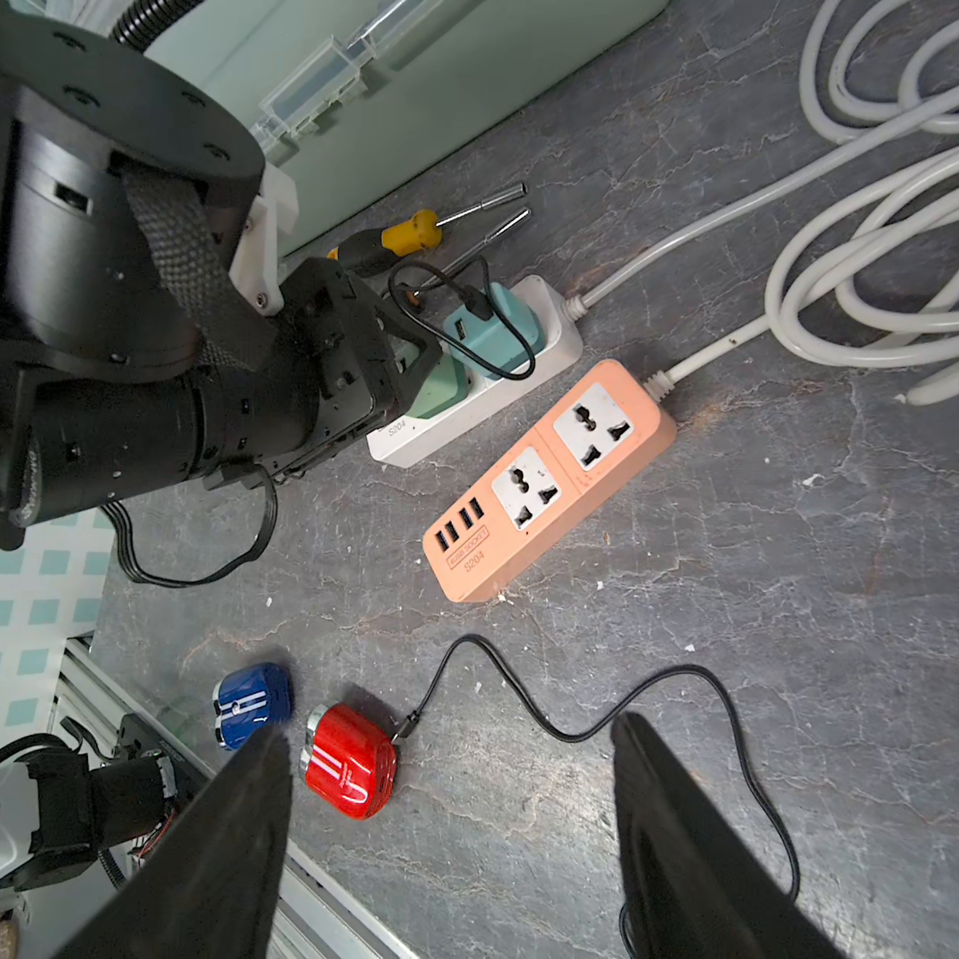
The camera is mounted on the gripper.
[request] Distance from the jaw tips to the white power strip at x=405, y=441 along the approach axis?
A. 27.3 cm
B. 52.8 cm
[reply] A
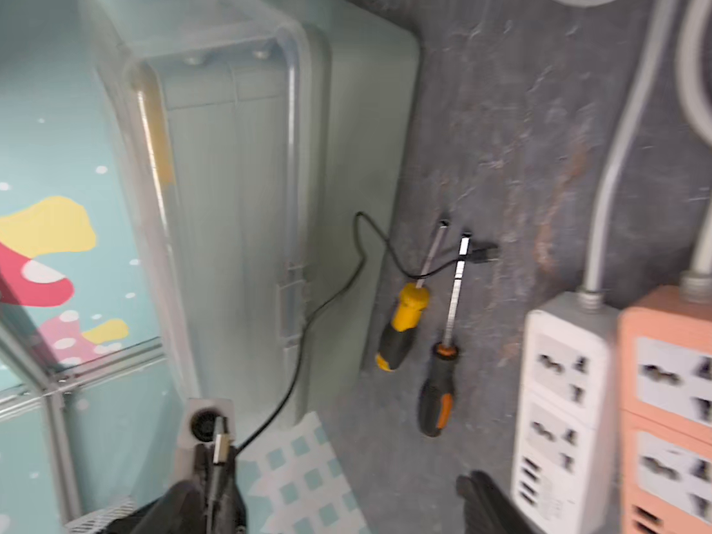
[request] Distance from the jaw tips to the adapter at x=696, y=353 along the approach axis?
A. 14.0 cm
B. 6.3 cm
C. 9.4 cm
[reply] C
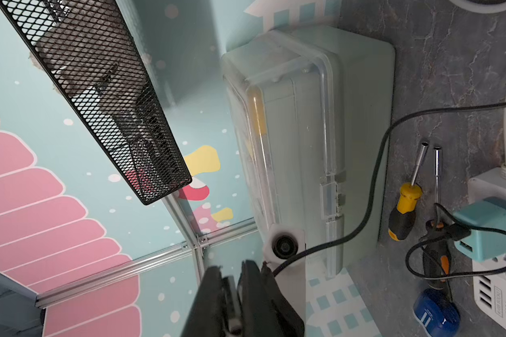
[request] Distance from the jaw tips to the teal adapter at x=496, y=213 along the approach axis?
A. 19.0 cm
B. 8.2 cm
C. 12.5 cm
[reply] C
